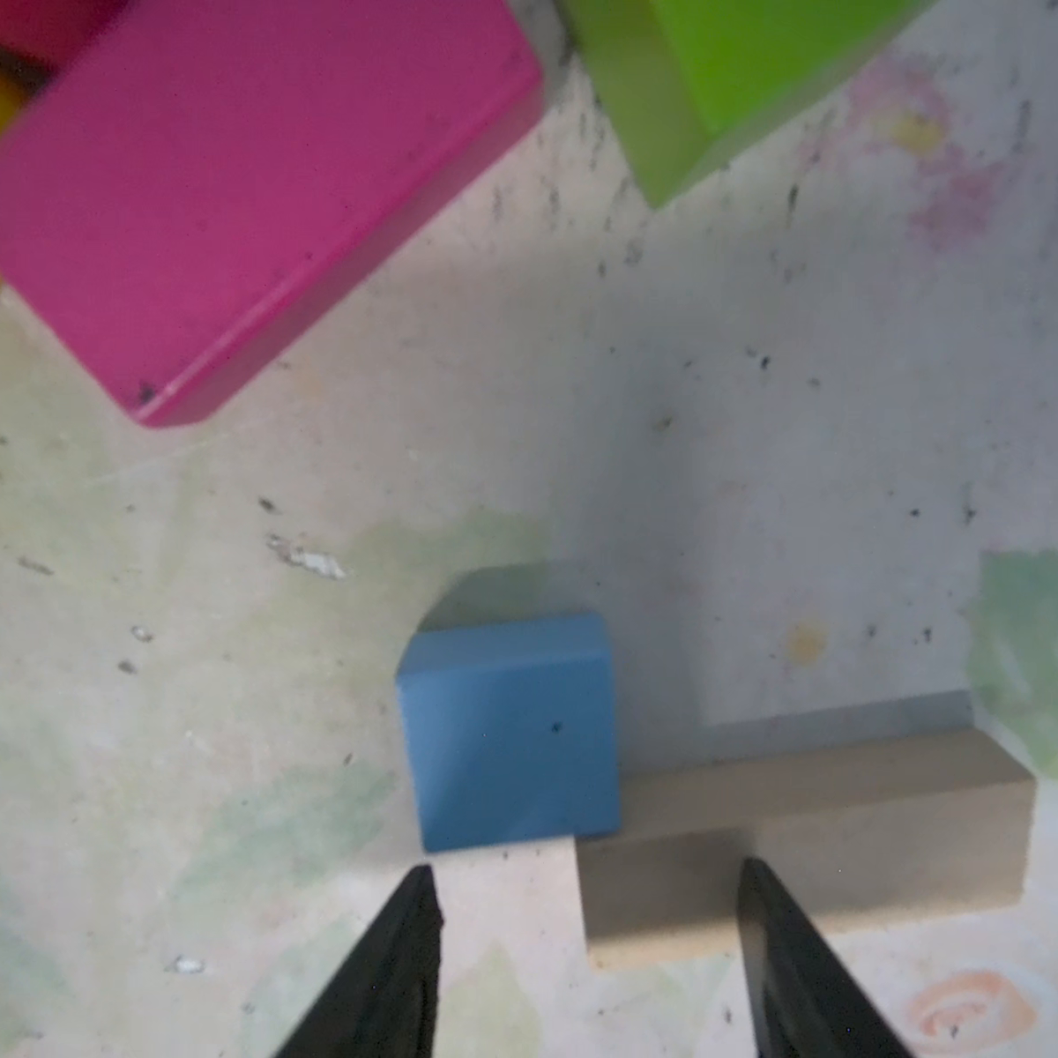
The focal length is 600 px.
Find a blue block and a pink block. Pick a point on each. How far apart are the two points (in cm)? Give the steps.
Blue block: at (504, 692), depth ≈ 8.3 cm
Pink block: at (251, 141), depth ≈ 6.2 cm
Difference across the image ≈ 6.3 cm
Depth difference = 8.3 − 6.2 = 2.1 cm
Distance = √(difference across the image² + depth difference²) = √(6.3² + 2.1²) = 6.6 cm
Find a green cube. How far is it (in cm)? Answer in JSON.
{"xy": [716, 90], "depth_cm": 5.3}
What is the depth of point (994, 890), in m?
0.10
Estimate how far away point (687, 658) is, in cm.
9.9
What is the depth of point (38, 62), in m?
0.07
